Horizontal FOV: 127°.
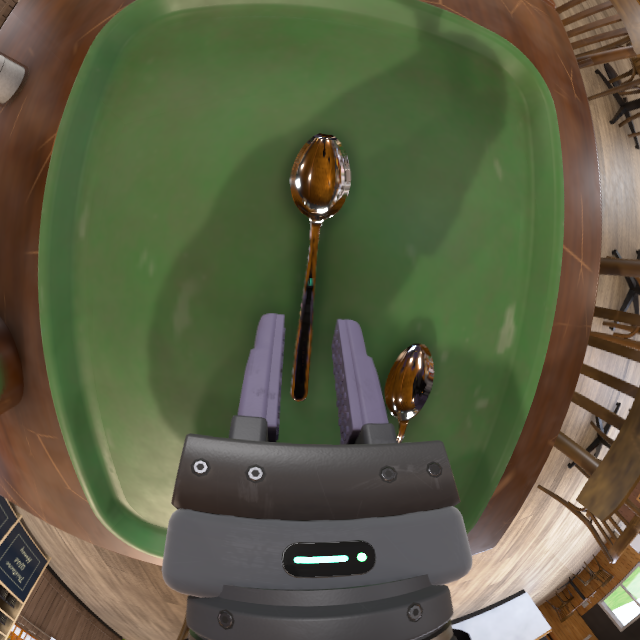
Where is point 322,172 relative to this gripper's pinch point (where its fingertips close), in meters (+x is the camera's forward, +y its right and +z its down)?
(0.001, 0.006, -0.078)

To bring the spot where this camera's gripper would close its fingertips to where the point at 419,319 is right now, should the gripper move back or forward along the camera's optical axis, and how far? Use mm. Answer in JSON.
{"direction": "forward", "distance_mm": 25}

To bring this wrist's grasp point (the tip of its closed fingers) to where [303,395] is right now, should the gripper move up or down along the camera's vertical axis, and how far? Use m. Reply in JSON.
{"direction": "down", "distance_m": 0.036}

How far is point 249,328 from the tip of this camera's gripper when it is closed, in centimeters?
3.5

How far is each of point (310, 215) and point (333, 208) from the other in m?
0.012

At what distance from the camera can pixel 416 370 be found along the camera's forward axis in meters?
0.157

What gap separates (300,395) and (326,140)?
0.437ft

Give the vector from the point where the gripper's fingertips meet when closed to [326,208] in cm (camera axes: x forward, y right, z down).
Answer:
(0.2, 0.8, -5.9)

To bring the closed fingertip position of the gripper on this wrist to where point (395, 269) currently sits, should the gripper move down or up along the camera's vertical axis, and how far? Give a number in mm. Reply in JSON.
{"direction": "up", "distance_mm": 32}

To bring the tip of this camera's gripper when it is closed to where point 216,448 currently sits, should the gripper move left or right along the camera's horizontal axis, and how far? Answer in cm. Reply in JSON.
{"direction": "left", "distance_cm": 2.0}

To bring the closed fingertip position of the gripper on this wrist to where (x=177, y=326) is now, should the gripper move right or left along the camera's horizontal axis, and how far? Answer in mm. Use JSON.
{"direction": "left", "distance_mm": 71}

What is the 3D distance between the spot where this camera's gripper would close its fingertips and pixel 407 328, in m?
0.059

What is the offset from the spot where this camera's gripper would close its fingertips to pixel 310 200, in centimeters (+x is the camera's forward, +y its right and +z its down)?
(0.3, 0.0, -6.3)

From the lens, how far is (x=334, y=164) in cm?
12.9

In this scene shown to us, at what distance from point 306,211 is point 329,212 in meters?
0.011

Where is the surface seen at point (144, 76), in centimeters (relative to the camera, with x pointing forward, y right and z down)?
(10.8, -10.7, -14.8)

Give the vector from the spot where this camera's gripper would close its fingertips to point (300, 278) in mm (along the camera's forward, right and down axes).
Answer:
(14, -5, -26)

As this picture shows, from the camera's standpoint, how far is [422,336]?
15.8 cm

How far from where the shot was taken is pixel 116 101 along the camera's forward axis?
4.30 inches

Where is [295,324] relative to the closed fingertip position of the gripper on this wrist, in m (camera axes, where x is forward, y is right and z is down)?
(0.018, -0.008, -0.003)
